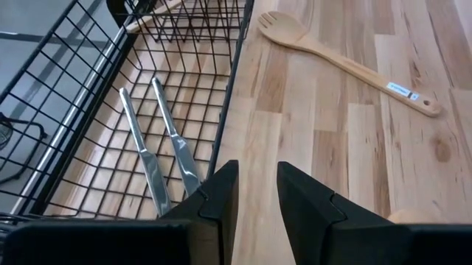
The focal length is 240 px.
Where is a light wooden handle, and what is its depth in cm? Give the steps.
Location: (423, 103)
Edge pixels: (298, 41), (440, 111)
Size in pixels = √((440 − 298)² + (111 − 41)²) = 158 px
True size ≈ 22.0 cm
Depth = focal length × true size ÷ size in pixels = 240 × 22.0 ÷ 158 = 33.4 cm
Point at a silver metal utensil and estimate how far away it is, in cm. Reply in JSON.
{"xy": [156, 183], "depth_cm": 29.3}
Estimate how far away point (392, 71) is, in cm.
35.1
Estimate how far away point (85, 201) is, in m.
0.296
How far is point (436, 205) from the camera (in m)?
0.260
